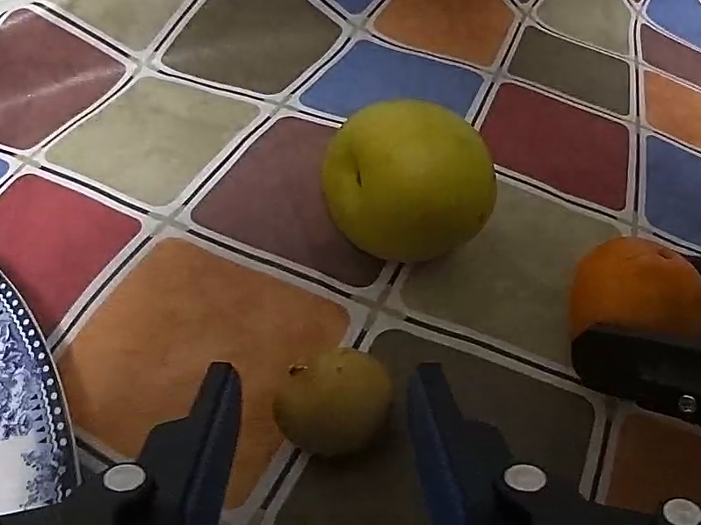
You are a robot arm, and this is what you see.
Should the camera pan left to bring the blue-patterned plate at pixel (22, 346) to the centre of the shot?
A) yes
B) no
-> A) yes
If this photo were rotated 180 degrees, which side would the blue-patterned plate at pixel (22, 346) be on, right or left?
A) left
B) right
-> B) right
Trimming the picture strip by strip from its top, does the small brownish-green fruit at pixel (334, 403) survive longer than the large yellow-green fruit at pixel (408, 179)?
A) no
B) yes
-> B) yes
